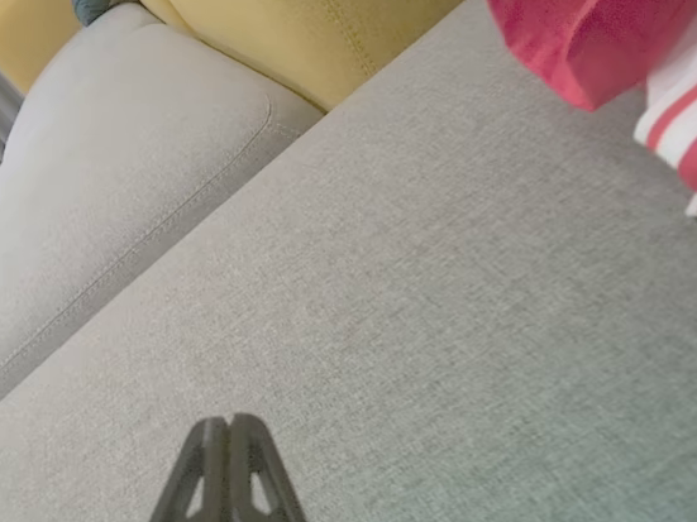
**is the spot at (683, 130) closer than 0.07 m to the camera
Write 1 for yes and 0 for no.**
0

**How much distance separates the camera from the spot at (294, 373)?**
0.212 m

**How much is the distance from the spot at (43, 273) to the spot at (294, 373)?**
0.469 m

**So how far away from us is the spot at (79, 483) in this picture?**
0.231 m

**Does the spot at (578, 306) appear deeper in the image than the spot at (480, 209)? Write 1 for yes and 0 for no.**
0

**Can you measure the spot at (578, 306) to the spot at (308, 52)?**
0.447 m

